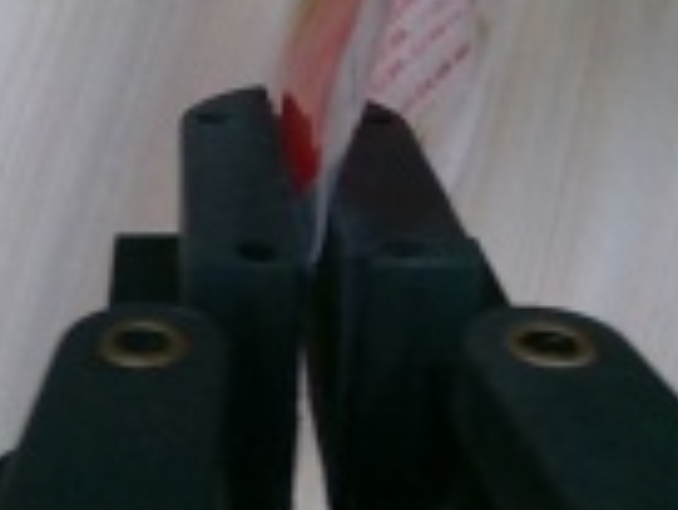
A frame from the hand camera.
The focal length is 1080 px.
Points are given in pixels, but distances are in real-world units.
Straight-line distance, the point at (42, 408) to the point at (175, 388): 0.01 meters.
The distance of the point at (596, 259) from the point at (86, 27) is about 0.15 meters.
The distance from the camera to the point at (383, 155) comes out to 0.11 meters.
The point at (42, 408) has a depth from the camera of 0.07 meters.
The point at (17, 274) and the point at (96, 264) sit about 0.02 meters from each other.
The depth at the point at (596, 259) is 0.28 meters.
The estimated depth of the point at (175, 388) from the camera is 0.07 meters.
